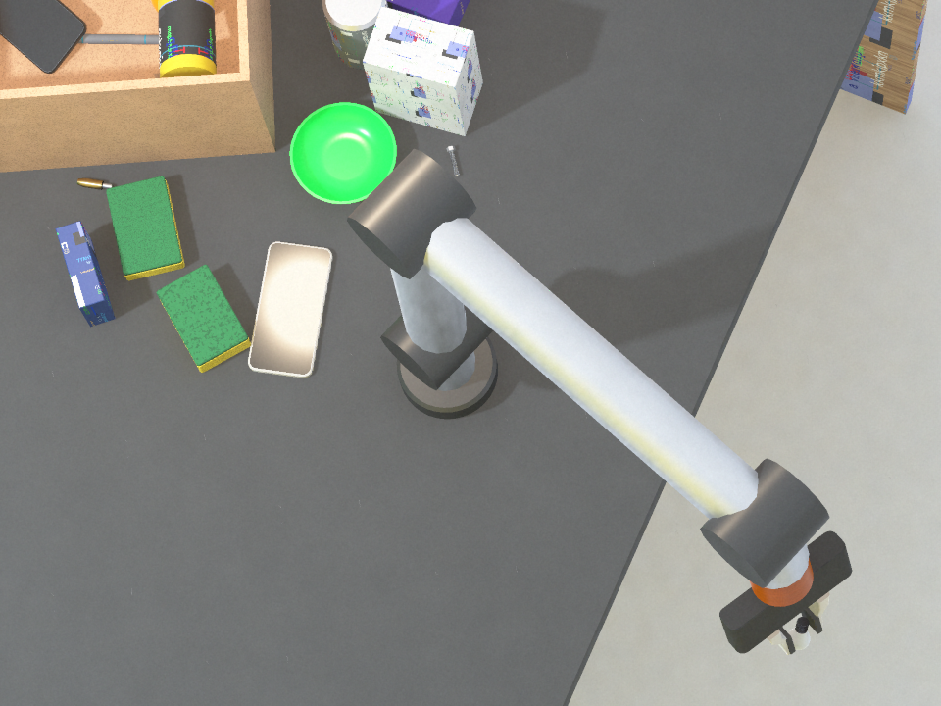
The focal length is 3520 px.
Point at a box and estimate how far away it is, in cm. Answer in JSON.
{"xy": [85, 274], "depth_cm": 362.5}
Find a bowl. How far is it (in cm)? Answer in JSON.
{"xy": [342, 152], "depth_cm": 371.2}
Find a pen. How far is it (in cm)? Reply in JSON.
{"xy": [120, 39], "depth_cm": 375.4}
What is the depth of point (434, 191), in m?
3.08
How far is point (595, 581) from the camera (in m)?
3.57
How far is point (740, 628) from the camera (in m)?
3.21
